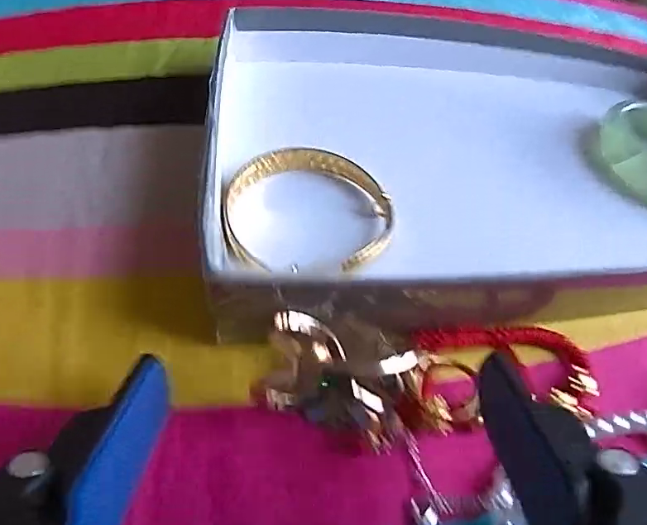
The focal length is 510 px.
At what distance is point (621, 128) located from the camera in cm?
22.2

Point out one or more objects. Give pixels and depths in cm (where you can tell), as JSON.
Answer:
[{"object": "gold bangle", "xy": [309, 218]}, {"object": "shallow grey cardboard tray", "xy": [491, 280], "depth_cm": 14.2}]

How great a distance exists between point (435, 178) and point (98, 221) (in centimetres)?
13.6

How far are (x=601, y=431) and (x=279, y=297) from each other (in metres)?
0.110

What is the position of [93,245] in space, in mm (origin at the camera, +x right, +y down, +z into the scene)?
(-83, -5, 172)

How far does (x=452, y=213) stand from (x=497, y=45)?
13.4cm

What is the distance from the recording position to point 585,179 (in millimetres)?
221

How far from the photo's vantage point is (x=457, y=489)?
0.430 ft

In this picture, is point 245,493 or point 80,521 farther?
point 245,493

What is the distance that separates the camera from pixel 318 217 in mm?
187

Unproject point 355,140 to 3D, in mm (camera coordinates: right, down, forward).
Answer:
(14, -53, 218)

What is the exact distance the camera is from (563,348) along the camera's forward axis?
6.40 inches

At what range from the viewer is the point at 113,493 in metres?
0.084

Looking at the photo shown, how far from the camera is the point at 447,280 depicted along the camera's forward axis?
14.0 cm

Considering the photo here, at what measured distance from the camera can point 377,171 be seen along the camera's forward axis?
20.7 cm

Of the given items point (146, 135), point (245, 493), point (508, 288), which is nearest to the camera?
point (245, 493)

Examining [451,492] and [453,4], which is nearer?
[451,492]

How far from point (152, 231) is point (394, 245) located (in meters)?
0.088
